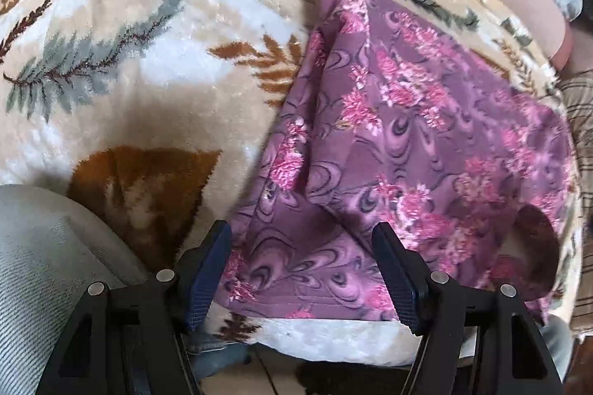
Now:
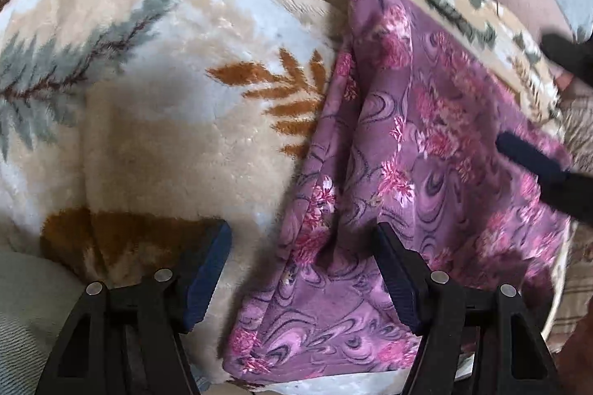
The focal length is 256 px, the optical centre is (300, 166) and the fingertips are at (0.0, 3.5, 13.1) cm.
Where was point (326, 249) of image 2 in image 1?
[302, 176]
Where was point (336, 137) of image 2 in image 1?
[308, 91]
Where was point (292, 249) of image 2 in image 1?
[270, 169]
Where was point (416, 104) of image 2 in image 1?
[377, 62]
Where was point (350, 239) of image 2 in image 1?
[320, 157]
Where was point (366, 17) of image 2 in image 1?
[329, 4]
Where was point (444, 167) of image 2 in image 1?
[409, 113]
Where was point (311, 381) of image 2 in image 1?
[302, 326]
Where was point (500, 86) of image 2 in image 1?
[476, 58]
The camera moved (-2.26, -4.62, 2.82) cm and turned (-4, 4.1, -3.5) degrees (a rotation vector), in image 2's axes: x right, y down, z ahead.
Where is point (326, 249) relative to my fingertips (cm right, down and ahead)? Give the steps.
Match in image 1: (302, 176)
Lens distortion: small
Without the rotation = (302, 176) rotated by (4, -4.1, 3.5) degrees = (284, 158)
Parallax in y = 158 - 249 = -91 px
Pixels from centre = 158 - 166 = -8 px
Depth = (focal length * move down - pixels from centre * move ahead) / parallax = (256 * (-4.62) - (-8) * 2.82) / (-91) = (-1182.72 - (-22.56)) / (-91) = -1160.16 / (-91) = 12.7 cm
Right of the camera: about 1.3 cm
Down from the camera: about 4.3 cm
From the fingertips = (right, down, depth) - fingertips = (1.3, 4.3, 12.7) - (0.0, 3.5, 13.1) = (1.3, 0.8, -0.4) cm
Between the fingers? yes
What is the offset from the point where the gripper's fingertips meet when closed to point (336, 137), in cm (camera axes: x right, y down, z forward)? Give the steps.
Match in image 1: (308, 91)
Lens distortion: small
Without the rotation = (308, 91) rotated by (4, -4.1, 3.5) degrees = (295, 71)
Parallax in y = 71 - 137 = -66 px
Pixels from centre = 71 - 166 = -95 px
Depth = (focal length * move down - pixels from centre * move ahead) / parallax = (256 * (-4.62) - (-95) * 2.82) / (-66) = (-1182.72 - (-267.9)) / (-66) = -914.82 / (-66) = 13.9 cm
Right of the camera = (x - centre x) * depth / focal length = (336 - 300) * 13.9 / 256 = 2.0 cm
Down from the camera = (y - centre y) * depth / focal length = (137 - 166) * 13.9 / 256 = -1.6 cm
From the fingertips = (right, down, depth) - fingertips = (2.0, -1.6, 13.9) - (0.0, 3.5, 13.1) = (2.0, -5.1, 0.8) cm
Between the fingers? no
